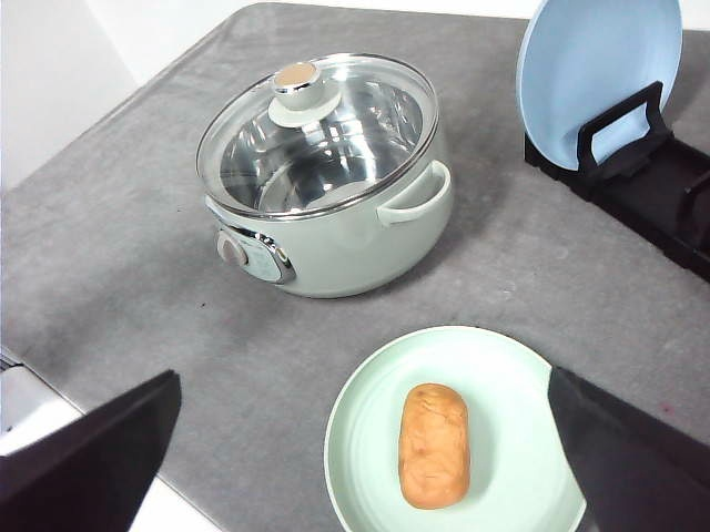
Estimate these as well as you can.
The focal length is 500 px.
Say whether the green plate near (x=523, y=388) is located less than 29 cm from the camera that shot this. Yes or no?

No.

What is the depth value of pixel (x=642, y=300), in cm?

The camera is separated from pixel (x=642, y=300) by 44.6 cm.

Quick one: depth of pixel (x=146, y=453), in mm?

Pixel (x=146, y=453) appears at a camera distance of 96 mm.

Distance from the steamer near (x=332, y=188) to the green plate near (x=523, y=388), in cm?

Straight-line distance, the green plate near (x=523, y=388) to the steamer near (x=332, y=188): 31.2 cm.

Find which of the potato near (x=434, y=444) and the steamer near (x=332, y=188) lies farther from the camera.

Out of the potato near (x=434, y=444) and the steamer near (x=332, y=188), the one further from the camera is the steamer.

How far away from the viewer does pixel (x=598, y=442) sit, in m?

The depth of pixel (x=598, y=442) is 0.090 m.

